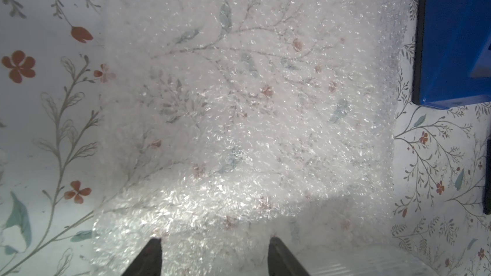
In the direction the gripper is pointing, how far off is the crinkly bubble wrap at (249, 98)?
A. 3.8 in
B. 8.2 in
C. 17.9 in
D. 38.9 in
A
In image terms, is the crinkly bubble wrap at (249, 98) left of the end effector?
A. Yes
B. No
B
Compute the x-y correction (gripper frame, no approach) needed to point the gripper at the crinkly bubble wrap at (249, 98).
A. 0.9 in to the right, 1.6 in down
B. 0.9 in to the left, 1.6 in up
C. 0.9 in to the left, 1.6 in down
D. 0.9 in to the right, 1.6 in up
D
